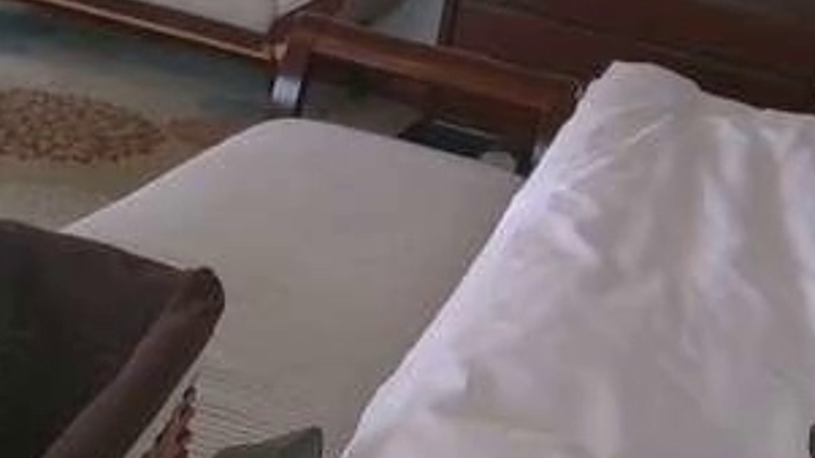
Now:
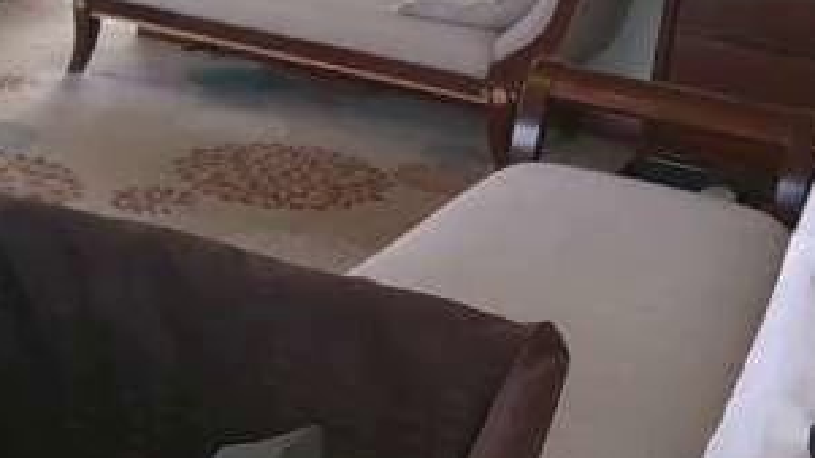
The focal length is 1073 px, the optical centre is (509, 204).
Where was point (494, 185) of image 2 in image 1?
[246, 140]
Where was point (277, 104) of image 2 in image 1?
[45, 49]
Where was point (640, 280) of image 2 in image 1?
[381, 237]
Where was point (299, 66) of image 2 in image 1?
[69, 10]
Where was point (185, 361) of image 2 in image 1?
out of view
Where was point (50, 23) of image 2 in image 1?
out of view
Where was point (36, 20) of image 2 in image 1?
out of view
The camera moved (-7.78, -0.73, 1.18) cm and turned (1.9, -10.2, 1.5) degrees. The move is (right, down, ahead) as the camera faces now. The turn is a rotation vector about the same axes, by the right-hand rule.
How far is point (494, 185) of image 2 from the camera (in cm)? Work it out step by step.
Match in image 1: (246, 140)
Lens distortion: small
With the camera's turn undone = (246, 140) rotated by (-1.9, 10.2, -1.5) degrees = (441, 181)
Parallax in x = 441 - 494 = -53 px
Pixels from centre = 441 - 509 = -68 px
Depth = (focal length * move right - pixels from centre * move ahead) / parallax = (1073 * (-7.78) - (-68) * 1.18) / (-53) = (-8347.94 - (-80.24)) / (-53) = -8267.7 / (-53) = 156.0 cm
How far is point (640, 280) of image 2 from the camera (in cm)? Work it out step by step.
Match in image 1: (381, 237)
Lens distortion: small
With the camera's turn undone = (381, 237) rotated by (-1.9, 10.2, -1.5) degrees = (574, 273)
Parallax in x = 574 - 640 = -66 px
Pixels from centre = 574 - 509 = 65 px
Depth = (focal length * move right - pixels from centre * move ahead) / parallax = (1073 * (-7.78) - 65 * 1.18) / (-66) = (-8347.94 - 76.7) / (-66) = -8424.64 / (-66) = 127.6 cm
